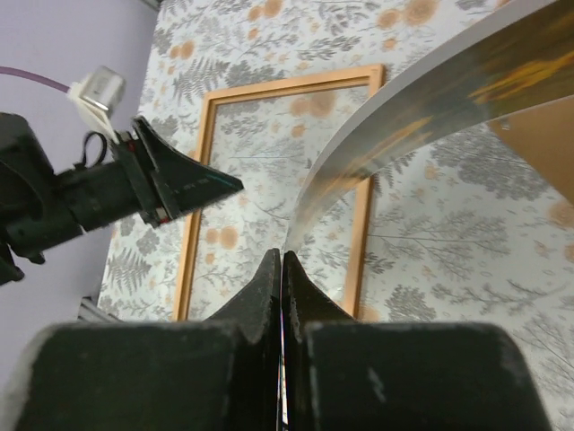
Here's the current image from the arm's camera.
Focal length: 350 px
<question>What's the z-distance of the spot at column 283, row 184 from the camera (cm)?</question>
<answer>The camera is 55 cm from the spot at column 283, row 184.</answer>
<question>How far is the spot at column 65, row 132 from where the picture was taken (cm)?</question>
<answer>About 73 cm.</answer>
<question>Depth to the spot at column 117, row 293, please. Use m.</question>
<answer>I'd say 0.76 m.</answer>
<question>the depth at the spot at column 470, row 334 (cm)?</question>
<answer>Roughly 3 cm.</answer>
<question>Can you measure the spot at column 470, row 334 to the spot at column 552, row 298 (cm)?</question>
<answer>I get 41 cm.</answer>
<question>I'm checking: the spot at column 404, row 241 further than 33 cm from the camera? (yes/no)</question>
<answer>yes</answer>
